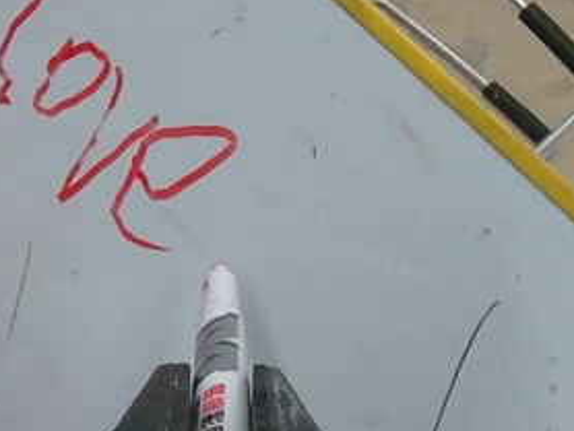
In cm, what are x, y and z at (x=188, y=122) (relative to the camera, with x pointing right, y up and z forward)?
(-2.8, 2.6, 23.3)

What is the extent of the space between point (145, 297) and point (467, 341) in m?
0.094

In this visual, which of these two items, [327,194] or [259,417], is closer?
[259,417]

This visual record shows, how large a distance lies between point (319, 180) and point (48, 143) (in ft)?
0.293

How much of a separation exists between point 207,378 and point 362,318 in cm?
8.7

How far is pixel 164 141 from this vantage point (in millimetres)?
236

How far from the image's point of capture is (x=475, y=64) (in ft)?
1.743

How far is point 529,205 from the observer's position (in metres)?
0.200

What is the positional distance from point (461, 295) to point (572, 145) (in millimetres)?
337

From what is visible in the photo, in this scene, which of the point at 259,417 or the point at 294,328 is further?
the point at 294,328

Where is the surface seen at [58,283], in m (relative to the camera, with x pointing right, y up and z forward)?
(-0.072, -0.021, 0.250)

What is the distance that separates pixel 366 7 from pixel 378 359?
9.1cm

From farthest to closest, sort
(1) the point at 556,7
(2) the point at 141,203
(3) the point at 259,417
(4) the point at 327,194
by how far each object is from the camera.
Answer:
(1) the point at 556,7, (2) the point at 141,203, (4) the point at 327,194, (3) the point at 259,417

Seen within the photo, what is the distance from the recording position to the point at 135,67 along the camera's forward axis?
0.239m

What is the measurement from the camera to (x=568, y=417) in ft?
0.647

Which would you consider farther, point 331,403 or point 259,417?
point 331,403

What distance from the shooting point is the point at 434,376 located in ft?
0.685

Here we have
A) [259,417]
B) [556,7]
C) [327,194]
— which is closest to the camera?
[259,417]

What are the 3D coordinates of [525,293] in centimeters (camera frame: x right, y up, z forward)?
(5.8, -1.9, 20.1)

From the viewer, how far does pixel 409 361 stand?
0.693 feet

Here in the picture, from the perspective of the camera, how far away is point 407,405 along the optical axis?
8.31 inches

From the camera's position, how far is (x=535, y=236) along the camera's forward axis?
20.0cm

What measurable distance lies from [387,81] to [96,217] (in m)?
0.096
